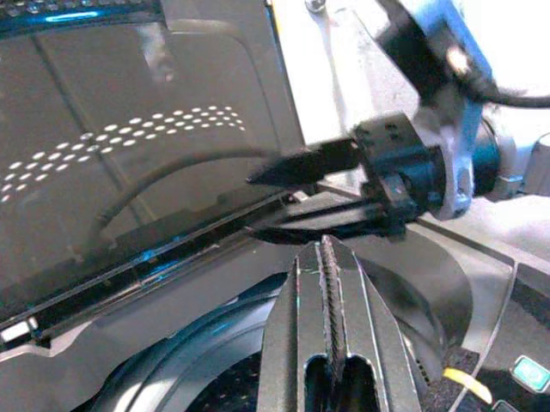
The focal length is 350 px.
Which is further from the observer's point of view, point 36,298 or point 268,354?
point 36,298

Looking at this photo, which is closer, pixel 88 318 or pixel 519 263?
pixel 519 263

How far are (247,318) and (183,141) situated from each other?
0.256m

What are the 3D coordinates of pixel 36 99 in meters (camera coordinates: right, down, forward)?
(-0.219, -0.096, 0.317)

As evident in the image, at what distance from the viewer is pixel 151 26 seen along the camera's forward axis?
0.359 m

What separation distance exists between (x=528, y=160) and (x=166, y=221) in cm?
36.1

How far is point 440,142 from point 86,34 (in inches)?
13.06

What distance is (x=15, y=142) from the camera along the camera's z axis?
1.032 ft

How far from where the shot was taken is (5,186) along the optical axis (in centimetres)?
31.8

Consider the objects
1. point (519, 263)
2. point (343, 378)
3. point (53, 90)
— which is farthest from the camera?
point (53, 90)

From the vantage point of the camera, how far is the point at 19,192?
0.326m

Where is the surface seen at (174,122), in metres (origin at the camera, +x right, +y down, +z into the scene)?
(-0.116, -0.092, 0.390)

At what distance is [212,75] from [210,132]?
2.54 inches

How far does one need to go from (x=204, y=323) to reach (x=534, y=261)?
0.376m

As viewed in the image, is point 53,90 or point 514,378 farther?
point 53,90

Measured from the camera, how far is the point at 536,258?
0.250 metres

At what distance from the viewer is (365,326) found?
0.238ft

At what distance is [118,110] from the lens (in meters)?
0.357

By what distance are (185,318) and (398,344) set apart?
40.0 centimetres

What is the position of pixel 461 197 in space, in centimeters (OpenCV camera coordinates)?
(10.1, -0.4, 19.1)

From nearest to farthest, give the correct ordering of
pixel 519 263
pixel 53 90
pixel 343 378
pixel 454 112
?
1. pixel 343 378
2. pixel 454 112
3. pixel 519 263
4. pixel 53 90

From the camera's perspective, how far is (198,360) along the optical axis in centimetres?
47.0

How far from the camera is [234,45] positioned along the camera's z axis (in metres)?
0.411
